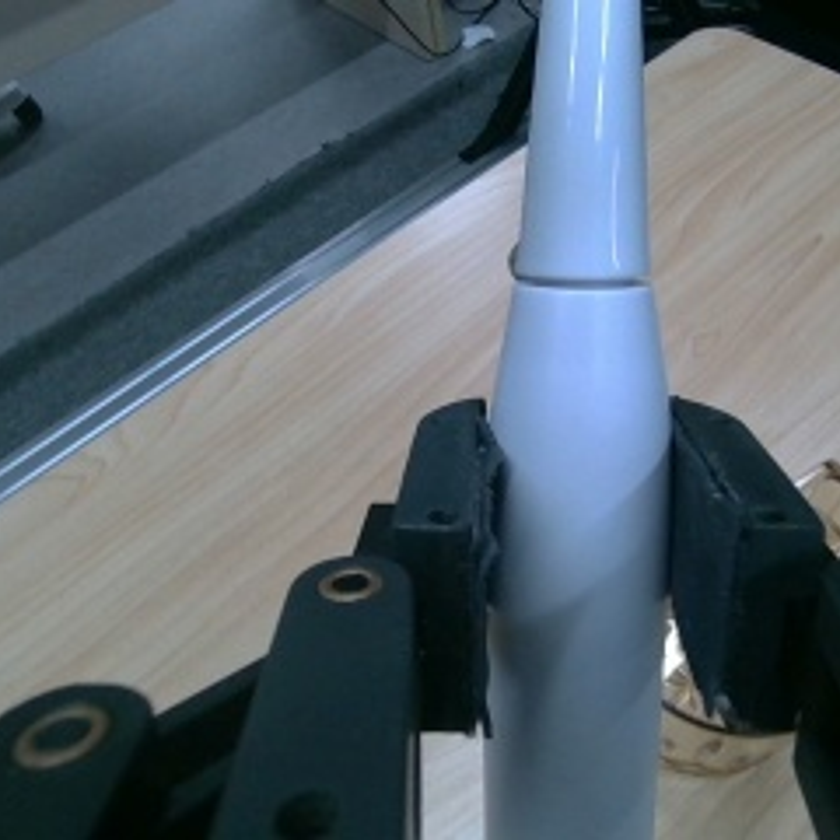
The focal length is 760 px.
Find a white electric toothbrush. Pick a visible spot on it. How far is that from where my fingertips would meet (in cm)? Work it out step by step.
Where the fingertips would meet: pixel (562, 470), depth ≈ 11.4 cm
White electric toothbrush: pixel (582, 425), depth ≈ 8.8 cm
Ahead = object depth − fingertip depth = 8.8 − 11.4 = -2.6 cm
Right of the fingertips ≈ 0.0 cm
Down from the fingertips ≈ -0.7 cm
Straight-line distance = √(ahead² + right² + down²) = √((-2.6)² + 0.0² + (-0.7)²) = 2.7 cm
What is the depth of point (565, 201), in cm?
8.8
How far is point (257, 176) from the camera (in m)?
1.427
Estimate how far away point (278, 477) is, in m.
0.368
